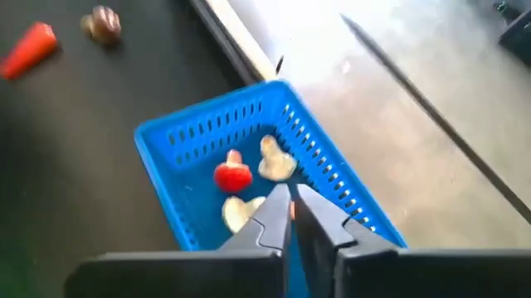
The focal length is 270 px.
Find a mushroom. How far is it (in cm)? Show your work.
Location: (233, 175)
Edges: (224, 162), (241, 190)
Apparent size = √((241 - 224)² + (190 - 162)²) = 33 px
Real size ≈ 2.4 cm
Depth = focal length × real size / apparent size = 270 × 2.4 / 33 = 19.6 cm
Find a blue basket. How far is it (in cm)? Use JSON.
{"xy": [185, 141], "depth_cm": 19.2}
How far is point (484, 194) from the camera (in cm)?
130.1
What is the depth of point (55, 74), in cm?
23.8
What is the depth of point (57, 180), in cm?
19.8
